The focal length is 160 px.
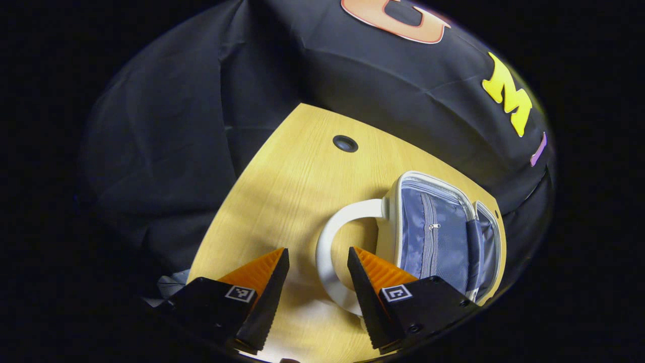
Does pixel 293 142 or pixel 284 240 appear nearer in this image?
pixel 284 240

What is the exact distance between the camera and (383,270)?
0.094m

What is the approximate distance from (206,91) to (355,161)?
0.394 m

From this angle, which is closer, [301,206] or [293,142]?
[301,206]

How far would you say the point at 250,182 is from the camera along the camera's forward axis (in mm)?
197

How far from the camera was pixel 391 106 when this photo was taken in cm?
33.8

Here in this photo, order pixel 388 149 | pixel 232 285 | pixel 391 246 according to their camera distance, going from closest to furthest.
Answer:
pixel 232 285 < pixel 391 246 < pixel 388 149

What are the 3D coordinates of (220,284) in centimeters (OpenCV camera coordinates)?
(-5.9, 6.7, 6.1)

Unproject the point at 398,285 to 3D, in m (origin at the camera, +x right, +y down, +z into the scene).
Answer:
(0.045, 0.068, 0.068)

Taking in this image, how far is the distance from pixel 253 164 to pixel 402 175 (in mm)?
205

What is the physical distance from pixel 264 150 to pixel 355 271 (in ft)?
0.730

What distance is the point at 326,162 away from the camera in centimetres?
25.9

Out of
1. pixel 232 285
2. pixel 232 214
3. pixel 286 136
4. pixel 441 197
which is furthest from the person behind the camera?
pixel 286 136

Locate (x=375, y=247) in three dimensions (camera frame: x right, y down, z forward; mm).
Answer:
(71, 96, 188)

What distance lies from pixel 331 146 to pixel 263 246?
0.222 metres

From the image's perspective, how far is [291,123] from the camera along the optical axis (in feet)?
0.990

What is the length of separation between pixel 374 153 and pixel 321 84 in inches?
9.07

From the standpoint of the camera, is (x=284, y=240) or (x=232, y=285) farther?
(x=284, y=240)

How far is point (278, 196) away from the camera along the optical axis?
0.197m

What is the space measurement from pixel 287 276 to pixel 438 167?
1.647 feet

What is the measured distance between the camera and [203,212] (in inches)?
19.40

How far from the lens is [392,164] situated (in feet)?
1.048

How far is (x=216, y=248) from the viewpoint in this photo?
0.133 m
